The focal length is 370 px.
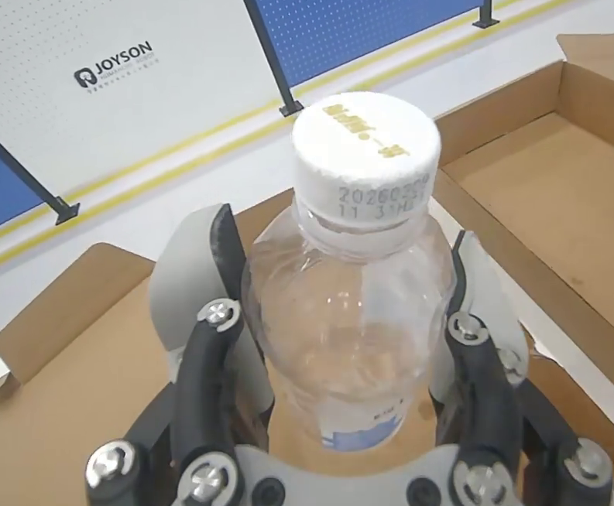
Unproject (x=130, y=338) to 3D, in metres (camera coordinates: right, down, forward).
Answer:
(-0.152, 0.073, 0.335)

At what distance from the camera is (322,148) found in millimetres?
79

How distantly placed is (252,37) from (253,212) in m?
2.05

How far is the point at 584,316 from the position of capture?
0.23 meters

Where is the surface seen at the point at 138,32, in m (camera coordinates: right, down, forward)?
(-0.857, -1.114, 1.862)

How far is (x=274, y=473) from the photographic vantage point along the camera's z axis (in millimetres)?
66

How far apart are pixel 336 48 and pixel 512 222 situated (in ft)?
7.33

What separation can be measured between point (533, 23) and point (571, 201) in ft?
8.19

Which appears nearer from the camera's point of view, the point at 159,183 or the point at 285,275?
the point at 285,275

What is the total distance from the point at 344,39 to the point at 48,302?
2310mm

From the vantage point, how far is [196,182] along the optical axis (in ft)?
6.86

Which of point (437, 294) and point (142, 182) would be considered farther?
point (142, 182)

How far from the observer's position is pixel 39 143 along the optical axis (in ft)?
6.80

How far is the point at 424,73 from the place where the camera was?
2084 mm

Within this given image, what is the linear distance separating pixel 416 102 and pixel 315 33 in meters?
0.75

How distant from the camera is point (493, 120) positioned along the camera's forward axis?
1.309 feet

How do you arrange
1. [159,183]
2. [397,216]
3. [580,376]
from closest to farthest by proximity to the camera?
[397,216] → [580,376] → [159,183]

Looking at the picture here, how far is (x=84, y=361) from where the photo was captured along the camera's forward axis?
35.7 centimetres

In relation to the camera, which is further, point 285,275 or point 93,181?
point 93,181

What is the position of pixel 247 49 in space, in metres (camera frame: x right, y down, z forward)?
(-0.342, -1.151, 2.068)

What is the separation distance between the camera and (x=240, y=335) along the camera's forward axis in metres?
0.10

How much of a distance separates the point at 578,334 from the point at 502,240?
88 millimetres

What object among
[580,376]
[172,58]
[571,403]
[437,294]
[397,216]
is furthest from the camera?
[172,58]
